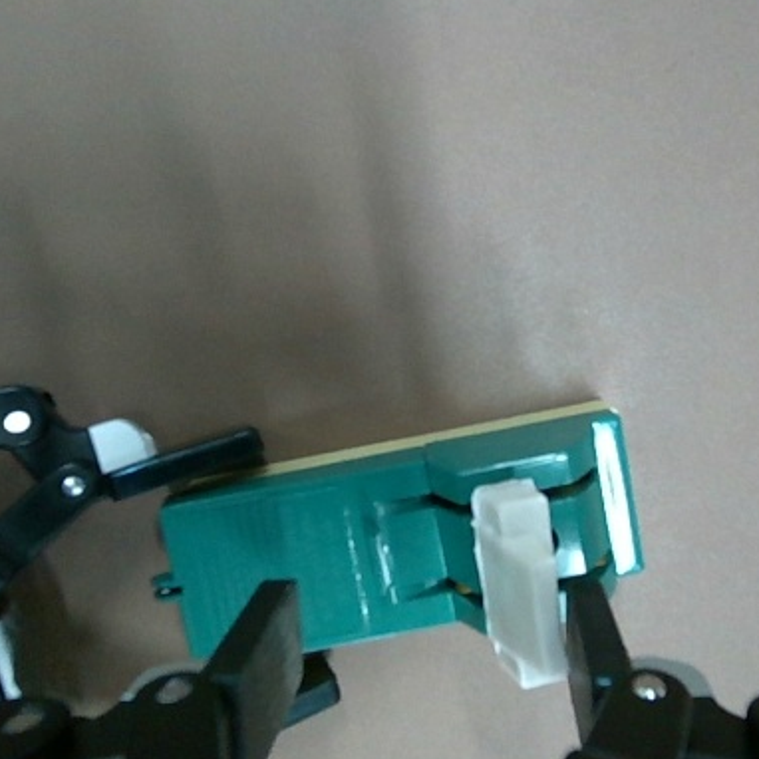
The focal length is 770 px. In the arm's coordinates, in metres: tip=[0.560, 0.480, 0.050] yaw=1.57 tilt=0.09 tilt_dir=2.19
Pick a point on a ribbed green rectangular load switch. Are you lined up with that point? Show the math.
Ribbed green rectangular load switch: pixel (366, 527)
Spot straight below the gripper: (422, 581)
Offset right in the image ~ -0.014 m
Offset up in the image ~ 0.013 m
Image right, in the arm's axes = (cos(yaw), sin(yaw)) = (cos(1.57), sin(1.57)) = (0.001, 1.000)
Image up, in the arm's axes = (-sin(yaw), cos(yaw)) = (-1.000, 0.001)
Move = offset right * image right + offset up * image up = -0.014 * (0.001, 1.000) + 0.013 * (-1.000, 0.001) = (-0.013, -0.014) m
Target = tip + move = (0.560, 0.480) + (-0.013, -0.014) = (0.547, 0.466) m
Distance to move = sqrt((-0.013)**2 + (-0.014)**2) = 0.019 m
Lined up (within 0.02 m)? 0.019 < 0.02, so yes
